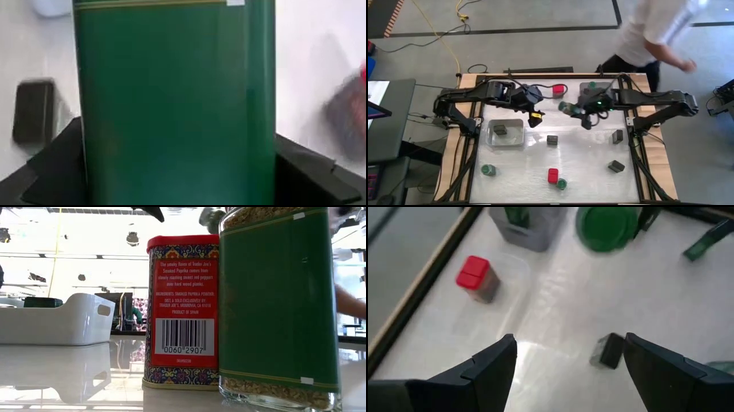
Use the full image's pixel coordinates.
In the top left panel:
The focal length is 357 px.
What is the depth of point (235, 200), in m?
0.07
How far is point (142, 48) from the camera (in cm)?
7.0
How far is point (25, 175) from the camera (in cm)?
6.9
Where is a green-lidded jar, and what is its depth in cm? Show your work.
Location: (173, 83)
Opposite edges: (78, 73), (275, 70)
Span in the image = √((275 - 78)² + (73 - 70)²) = 197 px
Real span ≈ 4.1 cm
Depth = focal length · real span / span in the image = 357 · 4.1 / 197 = 7.4 cm
